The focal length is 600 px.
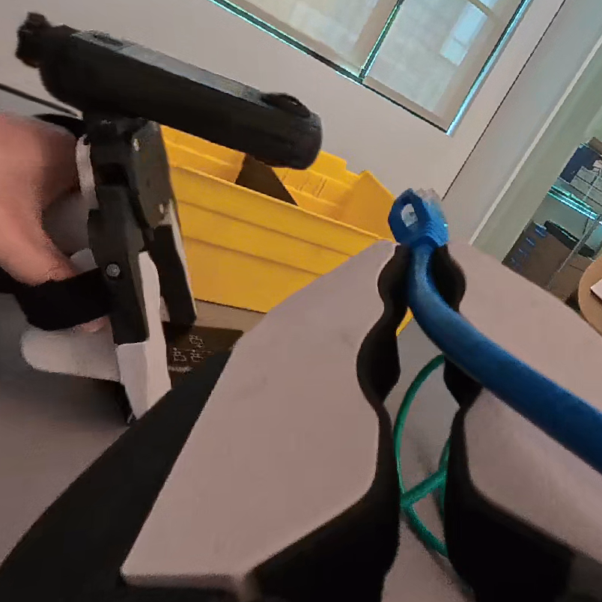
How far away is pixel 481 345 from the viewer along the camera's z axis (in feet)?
0.28

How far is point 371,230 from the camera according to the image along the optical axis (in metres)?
0.66

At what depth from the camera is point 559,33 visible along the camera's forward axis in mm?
3275

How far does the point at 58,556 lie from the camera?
2.91 inches

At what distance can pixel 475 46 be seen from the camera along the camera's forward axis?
3.38 metres

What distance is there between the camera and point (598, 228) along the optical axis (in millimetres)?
4041

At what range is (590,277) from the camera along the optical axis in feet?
1.76

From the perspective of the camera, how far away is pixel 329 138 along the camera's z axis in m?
3.32

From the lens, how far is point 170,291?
1.253ft
